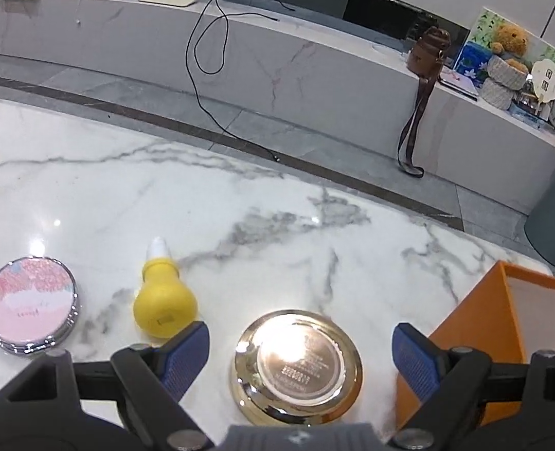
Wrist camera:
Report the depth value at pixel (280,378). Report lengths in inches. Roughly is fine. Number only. 7
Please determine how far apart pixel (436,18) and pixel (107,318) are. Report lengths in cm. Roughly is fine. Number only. 135
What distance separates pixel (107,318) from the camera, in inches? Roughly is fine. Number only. 9
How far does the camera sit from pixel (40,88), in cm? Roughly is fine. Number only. 114
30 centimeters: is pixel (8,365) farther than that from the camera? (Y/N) N
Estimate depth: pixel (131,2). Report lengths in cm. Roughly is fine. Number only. 106
